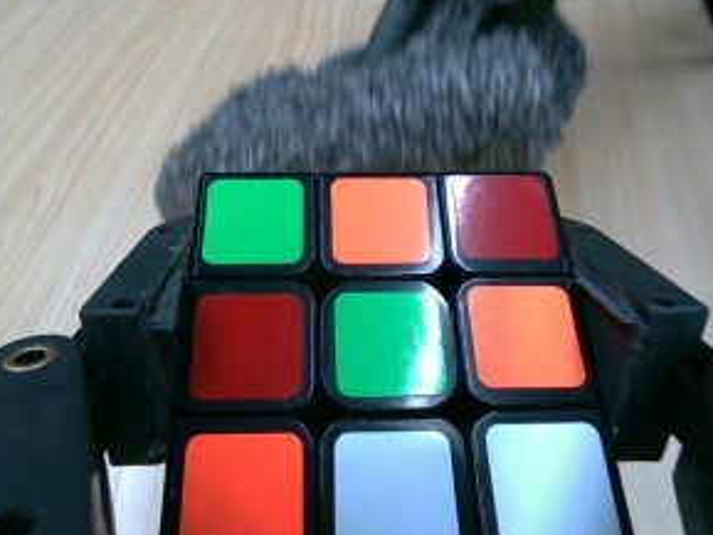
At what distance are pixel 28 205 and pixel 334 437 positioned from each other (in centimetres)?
26.1

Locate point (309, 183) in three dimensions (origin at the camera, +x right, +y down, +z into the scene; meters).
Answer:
(-0.008, -0.015, 0.093)

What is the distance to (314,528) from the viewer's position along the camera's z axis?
69 millimetres

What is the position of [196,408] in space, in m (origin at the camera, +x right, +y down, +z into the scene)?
(-0.023, 0.020, 0.075)

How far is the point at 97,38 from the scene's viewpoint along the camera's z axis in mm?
361

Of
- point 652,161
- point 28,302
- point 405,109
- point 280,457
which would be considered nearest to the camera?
point 280,457

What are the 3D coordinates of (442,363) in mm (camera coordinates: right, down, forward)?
(13, 14, 80)

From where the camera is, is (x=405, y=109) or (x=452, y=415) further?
(x=405, y=109)

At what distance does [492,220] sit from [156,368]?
0.192 ft

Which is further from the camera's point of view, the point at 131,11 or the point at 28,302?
the point at 131,11

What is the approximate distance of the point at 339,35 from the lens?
33.9 cm

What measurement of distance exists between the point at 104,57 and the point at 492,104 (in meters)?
0.306

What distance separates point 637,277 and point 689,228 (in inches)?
6.94

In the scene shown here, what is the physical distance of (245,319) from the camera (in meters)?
0.082

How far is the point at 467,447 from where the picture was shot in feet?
0.247

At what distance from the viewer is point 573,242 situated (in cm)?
9.5

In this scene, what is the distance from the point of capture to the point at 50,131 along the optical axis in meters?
0.303

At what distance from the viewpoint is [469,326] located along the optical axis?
0.083 m

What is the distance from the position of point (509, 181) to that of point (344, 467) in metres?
0.056

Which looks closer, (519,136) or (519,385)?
(519,385)

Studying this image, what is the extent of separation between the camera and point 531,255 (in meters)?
0.089

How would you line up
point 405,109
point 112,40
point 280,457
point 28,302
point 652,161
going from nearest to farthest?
point 280,457 → point 405,109 → point 28,302 → point 652,161 → point 112,40

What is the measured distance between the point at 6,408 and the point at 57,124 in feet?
0.979
